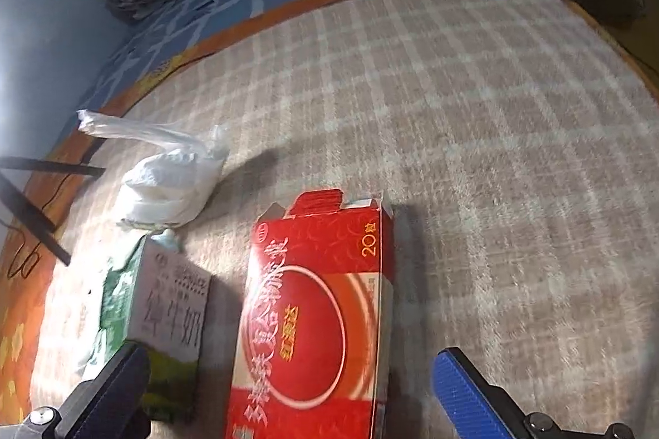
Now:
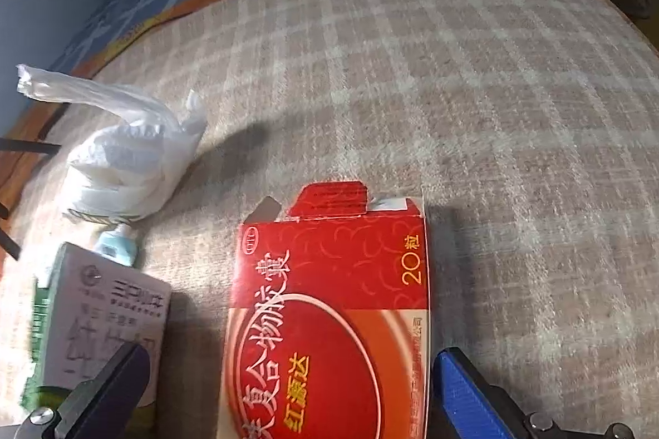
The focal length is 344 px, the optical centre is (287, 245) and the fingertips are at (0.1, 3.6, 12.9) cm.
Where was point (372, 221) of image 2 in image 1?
[344, 214]
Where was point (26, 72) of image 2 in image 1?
[87, 116]
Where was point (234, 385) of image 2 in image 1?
[247, 332]
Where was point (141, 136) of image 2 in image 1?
[179, 161]
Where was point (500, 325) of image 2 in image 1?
[445, 288]
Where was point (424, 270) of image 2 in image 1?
[378, 246]
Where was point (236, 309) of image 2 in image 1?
[250, 280]
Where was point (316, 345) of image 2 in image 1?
[303, 299]
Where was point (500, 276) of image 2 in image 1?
[445, 252]
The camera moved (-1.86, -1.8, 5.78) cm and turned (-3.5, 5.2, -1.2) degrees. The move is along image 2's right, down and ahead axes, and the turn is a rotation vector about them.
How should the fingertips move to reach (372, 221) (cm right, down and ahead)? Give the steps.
In image 1: (344, 214)
Lens distortion: small
With the camera's turn undone = (344, 214) rotated by (3.5, -5.2, 1.2) degrees = (313, 194)
Disparity in x = 313 − 372 = -59 px
Pixels from centre = 313 − 287 = 26 px
Depth = (focal length × move right − pixels from centre × move ahead) ÷ disparity = (344 × (-1.86) − 26 × 5.78) ÷ (-59) = (-639.84 − 150.28) ÷ (-59) = -790.12 ÷ (-59) = 13.4 cm
Right of the camera = (x − centre x) × depth ÷ focal length = (372 − 287) × 13.4 ÷ 344 = 3.3 cm
Down from the camera = (y − centre y) × depth ÷ focal length = (221 − 245) × 13.4 ÷ 344 = -0.9 cm
From the fingertips = (right, down, depth) − fingertips = (3.3, -0.9, 13.4) − (0.1, 3.6, 12.9) = (3.2, -4.5, 0.5) cm
Between the fingers? no
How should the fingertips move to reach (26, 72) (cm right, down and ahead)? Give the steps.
In image 1: (87, 116)
Lens distortion: too large to triangulate
Estimated depth ≈ 12.3 cm
Right of the camera ≈ -13.7 cm
Down from the camera ≈ -9.1 cm
From the fingertips = (right, down, depth) − fingertips = (-13.7, -9.1, 12.3) − (0.1, 3.6, 12.9) = (-13.8, -12.7, -0.6) cm
Between the fingers? no
